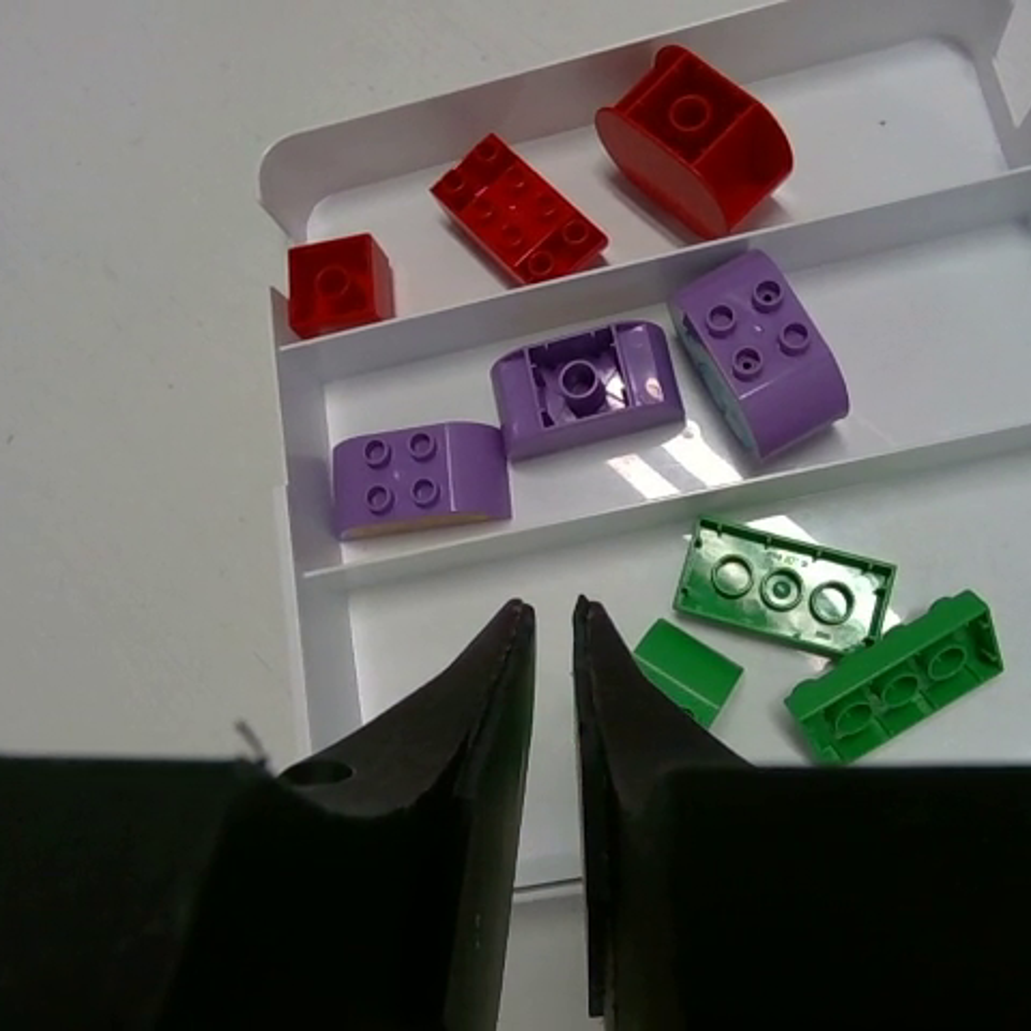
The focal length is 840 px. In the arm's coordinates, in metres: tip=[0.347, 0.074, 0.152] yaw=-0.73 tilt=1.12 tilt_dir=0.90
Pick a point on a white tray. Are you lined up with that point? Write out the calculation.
White tray: at (1010, 462)
Spot straight below the gripper: (623, 671)
Gap right in the picture ≈ 0.128 m
Gap up in the picture ≈ 0.067 m
Picture right, in the arm's axes = (cos(yaw), sin(yaw)) = (cos(-0.73), sin(-0.73)) = (0.745, -0.667)
Picture up, in the arm's axes = (-sin(yaw), cos(yaw)) = (0.667, 0.745)
Move = gap right × picture right + gap up × picture up = 0.128 × (0.745, -0.667) + 0.067 × (0.667, 0.745) = (0.140, -0.035) m
Target = tip + move = (0.347, 0.074) + (0.140, -0.035) = (0.487, 0.039) m
Length of the move = √(0.140² + (-0.035)²) = 0.144 m
Lined up (within 0.02 m)? 0.144 ≥ 0.02, so no
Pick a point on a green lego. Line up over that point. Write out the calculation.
Green lego: at (939, 656)
Spot straight below the gripper: (623, 671)
Gap right in the picture ≈ 0.095 m
Gap up in the picture ≈ 0.003 m
Picture right, in the arm's axes = (cos(yaw), sin(yaw)) = (cos(-0.73), sin(-0.73)) = (0.745, -0.667)
Picture up, in the arm's axes = (-sin(yaw), cos(yaw)) = (0.667, 0.745)
Move = gap right × picture right + gap up × picture up = 0.095 × (0.745, -0.667) + 0.003 × (0.667, 0.745) = (0.073, -0.061) m
Target = tip + move = (0.347, 0.074) + (0.073, -0.061) = (0.420, 0.013) m
Length of the move = √(0.073² + (-0.061)²) = 0.095 m
Already lined up (within 0.02 m)? 0.095 ≥ 0.02, so no
